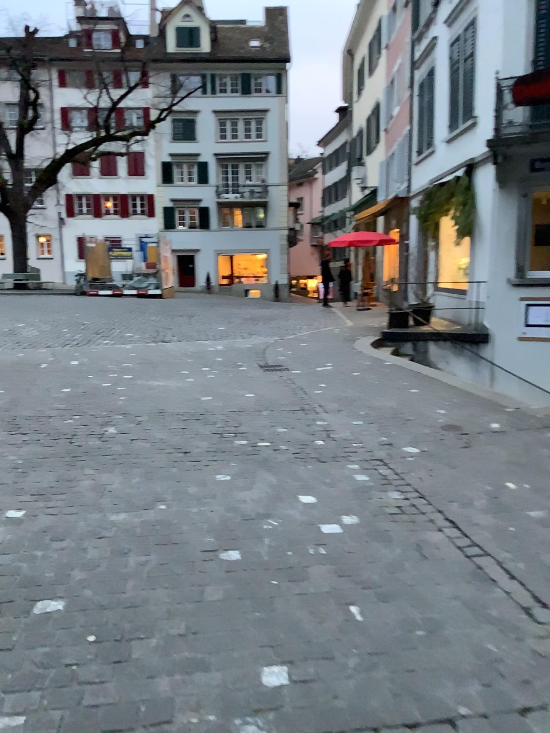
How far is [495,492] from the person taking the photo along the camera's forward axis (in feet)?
11.5

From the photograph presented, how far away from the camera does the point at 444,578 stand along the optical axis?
2559 mm

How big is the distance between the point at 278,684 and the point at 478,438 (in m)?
3.16

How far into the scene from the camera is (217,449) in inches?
171

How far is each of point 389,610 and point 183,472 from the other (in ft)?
6.09

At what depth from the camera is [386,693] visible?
1847mm

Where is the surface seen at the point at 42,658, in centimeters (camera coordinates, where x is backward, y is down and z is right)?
(-197, 98, -75)

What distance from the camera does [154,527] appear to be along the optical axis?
3.00 meters

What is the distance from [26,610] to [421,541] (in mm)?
1752

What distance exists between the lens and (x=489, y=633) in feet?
7.13

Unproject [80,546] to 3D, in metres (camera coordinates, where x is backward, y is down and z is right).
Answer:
(-2.77, 0.86, -0.88)

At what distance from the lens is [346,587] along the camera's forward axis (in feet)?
8.10

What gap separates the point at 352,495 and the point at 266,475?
23.7 inches

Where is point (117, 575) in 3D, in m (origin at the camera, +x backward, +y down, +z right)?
(-2.51, 0.90, -0.65)

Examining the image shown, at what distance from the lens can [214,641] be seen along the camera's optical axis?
208cm

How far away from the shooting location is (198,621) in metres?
2.19

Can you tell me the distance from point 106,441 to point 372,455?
76.0 inches
